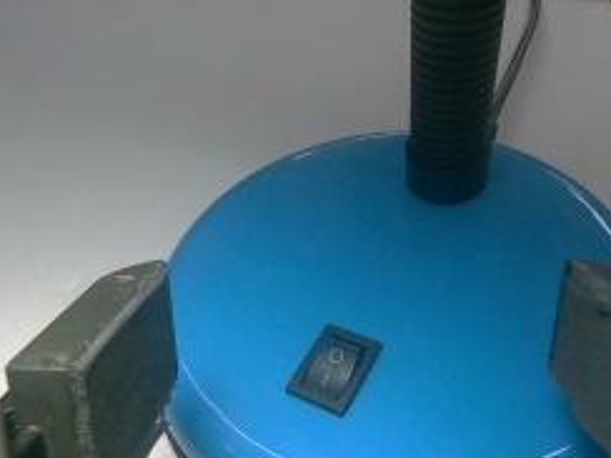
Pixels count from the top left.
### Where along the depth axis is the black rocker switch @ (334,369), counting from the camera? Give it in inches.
Its depth is about 5.0 inches.

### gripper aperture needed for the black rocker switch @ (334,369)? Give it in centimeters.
Around 1.4 centimeters, I'd say.

